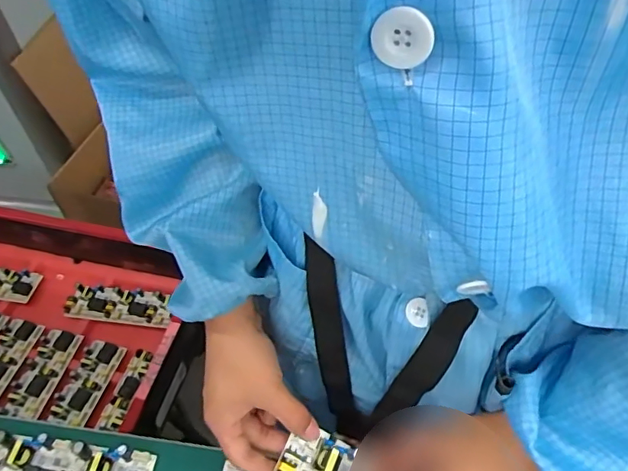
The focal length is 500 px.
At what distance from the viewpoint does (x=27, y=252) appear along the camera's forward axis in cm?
101.0

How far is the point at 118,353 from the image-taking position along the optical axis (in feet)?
2.77

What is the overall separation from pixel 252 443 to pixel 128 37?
0.34 meters

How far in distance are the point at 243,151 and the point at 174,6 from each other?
0.266 ft

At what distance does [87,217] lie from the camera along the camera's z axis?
1.44m

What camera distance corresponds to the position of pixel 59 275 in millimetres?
991

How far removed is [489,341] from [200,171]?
0.799ft

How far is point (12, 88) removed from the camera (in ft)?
4.82

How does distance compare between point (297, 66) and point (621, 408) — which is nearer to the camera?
point (297, 66)

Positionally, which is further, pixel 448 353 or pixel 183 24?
pixel 448 353

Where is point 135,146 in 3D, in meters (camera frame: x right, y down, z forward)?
(-0.136, -0.067, 0.371)

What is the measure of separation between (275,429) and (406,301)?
0.602 feet

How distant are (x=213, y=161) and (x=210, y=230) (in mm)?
55

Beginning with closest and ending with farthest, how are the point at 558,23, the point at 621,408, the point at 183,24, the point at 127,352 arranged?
the point at 558,23, the point at 183,24, the point at 621,408, the point at 127,352

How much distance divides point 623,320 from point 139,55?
337mm

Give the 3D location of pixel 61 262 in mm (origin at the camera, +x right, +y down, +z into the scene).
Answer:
(-518, 55, 1003)

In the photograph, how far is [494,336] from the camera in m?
0.34

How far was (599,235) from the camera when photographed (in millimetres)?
229

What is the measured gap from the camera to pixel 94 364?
83.6cm

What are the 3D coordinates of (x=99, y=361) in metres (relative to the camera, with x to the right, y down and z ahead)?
(-0.362, 0.212, 0.839)

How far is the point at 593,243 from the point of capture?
232 mm

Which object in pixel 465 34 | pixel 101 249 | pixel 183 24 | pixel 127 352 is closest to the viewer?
pixel 465 34

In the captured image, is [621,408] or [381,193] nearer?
[381,193]
